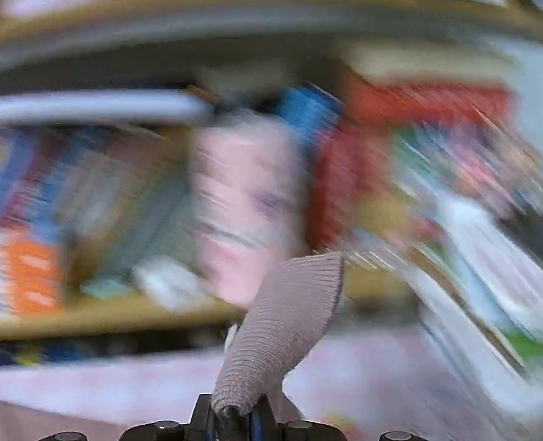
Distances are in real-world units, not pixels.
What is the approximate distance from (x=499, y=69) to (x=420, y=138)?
0.134 meters

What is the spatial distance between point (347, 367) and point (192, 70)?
0.336 m

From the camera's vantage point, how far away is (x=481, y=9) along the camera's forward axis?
1.138 feet

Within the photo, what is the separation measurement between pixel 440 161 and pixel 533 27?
0.600ft

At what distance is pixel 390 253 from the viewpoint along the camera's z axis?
459mm

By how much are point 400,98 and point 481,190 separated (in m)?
0.125

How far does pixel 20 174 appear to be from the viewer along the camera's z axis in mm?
406

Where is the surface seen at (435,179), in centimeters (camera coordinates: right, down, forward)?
(16.8, -4.6, 44.3)

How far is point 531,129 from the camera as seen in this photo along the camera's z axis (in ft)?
1.504

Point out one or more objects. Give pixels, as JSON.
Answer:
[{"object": "ribbed pink cuff", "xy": [286, 318]}]

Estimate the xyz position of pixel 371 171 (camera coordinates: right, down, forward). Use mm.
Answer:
(118, -59, 521)

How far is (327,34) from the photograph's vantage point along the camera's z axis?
455mm

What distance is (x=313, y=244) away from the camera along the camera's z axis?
1.553 feet

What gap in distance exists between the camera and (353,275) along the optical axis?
1.465 feet

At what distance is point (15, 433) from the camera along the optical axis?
0.949ft

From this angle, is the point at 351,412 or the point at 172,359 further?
the point at 172,359

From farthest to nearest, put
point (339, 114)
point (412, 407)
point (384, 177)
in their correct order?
point (384, 177) → point (339, 114) → point (412, 407)

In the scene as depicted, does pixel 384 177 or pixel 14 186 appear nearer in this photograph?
pixel 14 186
